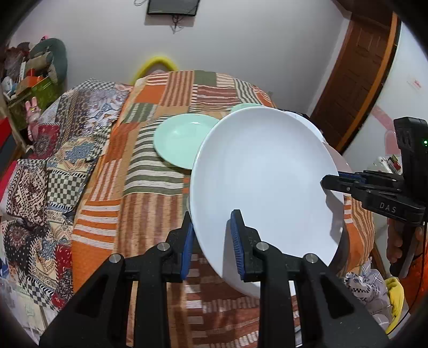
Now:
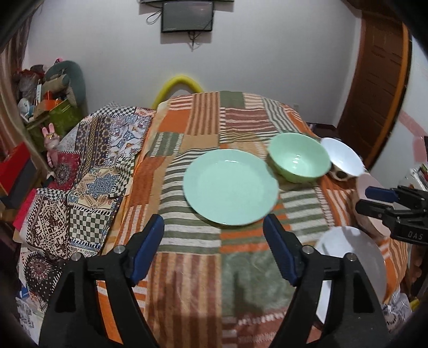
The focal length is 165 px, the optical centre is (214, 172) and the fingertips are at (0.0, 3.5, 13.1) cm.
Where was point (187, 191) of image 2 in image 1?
[157, 144]
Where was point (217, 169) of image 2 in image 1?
[184, 129]
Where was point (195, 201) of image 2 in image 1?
[163, 151]
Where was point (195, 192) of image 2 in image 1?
[163, 146]
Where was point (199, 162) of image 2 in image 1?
[168, 122]
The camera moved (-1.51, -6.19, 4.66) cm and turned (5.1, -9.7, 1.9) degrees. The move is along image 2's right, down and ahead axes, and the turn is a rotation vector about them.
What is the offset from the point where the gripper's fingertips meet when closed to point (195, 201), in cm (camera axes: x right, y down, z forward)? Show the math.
Same point in image 1: (163, 151)
Lens distortion: small
Without the rotation = (163, 151) rotated by (-5.1, 9.7, -1.9) degrees = (192, 167)
Shift in y = 167 - 201 = -34 px
Pixels from centre = 167 - 172 = -5 px
Depth = (focal length * move down - pixels from centre * move ahead) / shift = (165 * (-6.19) - (-5) * 4.66) / (-34) = (-1021.35 - (-23.3)) / (-34) = -998.05 / (-34) = 29.4 cm
Right of the camera: about -3.6 cm
Down from the camera: about 5.1 cm
Offset = (right, down, depth) - fingertips = (-3.6, 5.1, 29.4) - (0.0, 3.5, 13.1) = (-3.6, 1.6, 16.3) cm
Between the fingers? no
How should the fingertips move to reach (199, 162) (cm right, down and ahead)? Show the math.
Same point in image 1: (168, 122)
Lens distortion: too large to triangulate
Estimated depth: about 34.9 cm
Right of the camera: about -3.3 cm
Down from the camera: about -2.3 cm
Offset = (right, down, depth) - fingertips = (-3.3, -2.3, 34.9) - (0.0, 3.5, 13.1) = (-3.3, -5.8, 21.8) cm
Between the fingers? no
